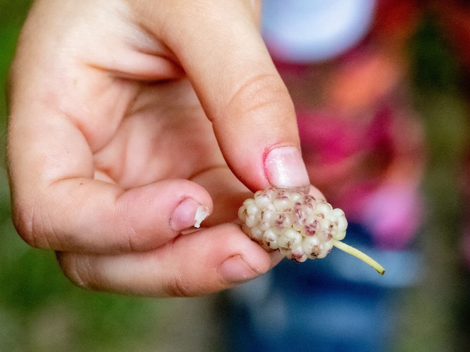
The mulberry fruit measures 0.014 m across.
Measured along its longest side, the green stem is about 0.014 m.
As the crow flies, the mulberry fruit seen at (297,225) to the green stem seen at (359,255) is 0.016 m.
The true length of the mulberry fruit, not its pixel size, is 0.035 m.
